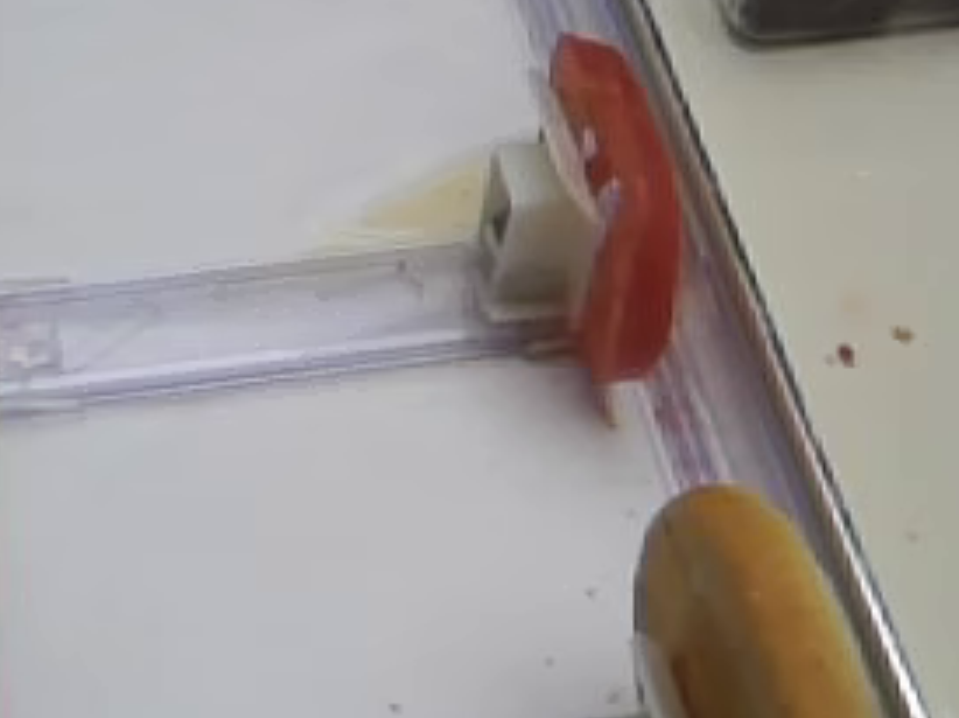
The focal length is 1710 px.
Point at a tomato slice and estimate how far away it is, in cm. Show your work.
Position in the image: (624, 323)
Edge pixels: (606, 46), (636, 378)
Apparent size = sqrt((636 - 606)^2 + (378 - 46)^2) = 333 px
True size: about 6.9 cm
Distance = focal length * true size / apparent size = 1710 * 6.9 / 333 = 35.4 cm
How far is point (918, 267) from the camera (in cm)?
40.1
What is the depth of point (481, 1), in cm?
46.5
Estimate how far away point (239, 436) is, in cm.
38.7
